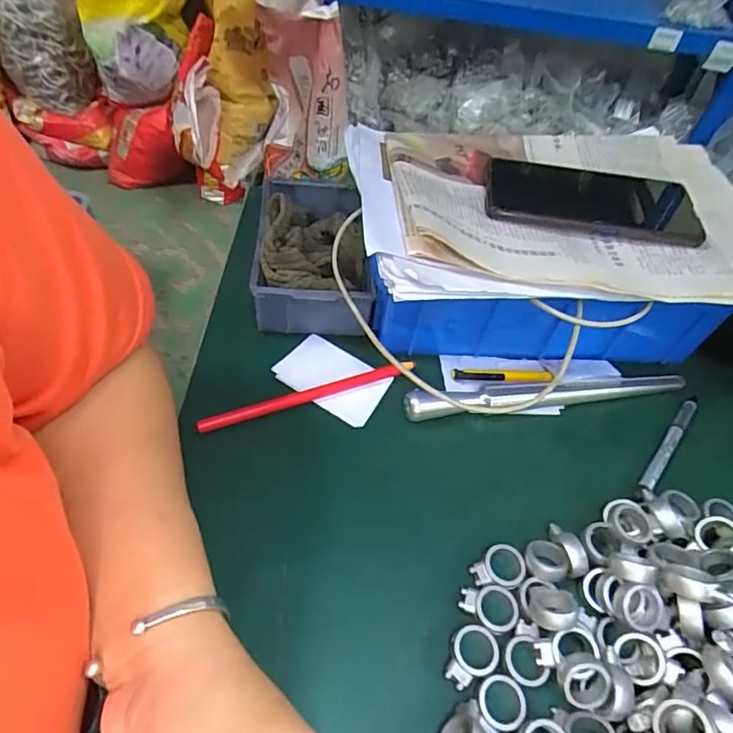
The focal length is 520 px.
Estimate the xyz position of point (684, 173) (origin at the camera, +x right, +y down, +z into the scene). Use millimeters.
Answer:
(260, -158, 429)

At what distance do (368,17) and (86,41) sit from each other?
3.430 feet

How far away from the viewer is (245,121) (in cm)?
180.5

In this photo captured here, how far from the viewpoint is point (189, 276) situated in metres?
1.604

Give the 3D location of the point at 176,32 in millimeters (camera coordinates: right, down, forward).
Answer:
(-751, -1319, 2076)

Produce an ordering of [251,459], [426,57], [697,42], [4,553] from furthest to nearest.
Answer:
[426,57] > [697,42] > [251,459] > [4,553]

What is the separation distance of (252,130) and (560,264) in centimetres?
171.5

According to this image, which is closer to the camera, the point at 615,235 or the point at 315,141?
the point at 615,235

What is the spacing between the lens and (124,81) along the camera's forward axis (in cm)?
186.2

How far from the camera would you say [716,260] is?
0.377m

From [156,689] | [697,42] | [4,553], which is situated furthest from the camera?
[697,42]

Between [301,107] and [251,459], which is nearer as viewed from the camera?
[251,459]

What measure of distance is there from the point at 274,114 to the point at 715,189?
1.692m

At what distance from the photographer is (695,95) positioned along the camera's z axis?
1.692m

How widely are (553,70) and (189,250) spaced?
1277 millimetres

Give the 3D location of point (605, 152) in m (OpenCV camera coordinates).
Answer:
(0.204, -0.183, 0.448)

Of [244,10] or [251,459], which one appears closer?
[251,459]

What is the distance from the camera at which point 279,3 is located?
1731 mm

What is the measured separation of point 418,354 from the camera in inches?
17.08

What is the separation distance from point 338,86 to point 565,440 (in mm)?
1425

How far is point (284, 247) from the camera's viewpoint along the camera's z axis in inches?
15.73

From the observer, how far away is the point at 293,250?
0.396m

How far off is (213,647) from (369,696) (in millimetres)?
119
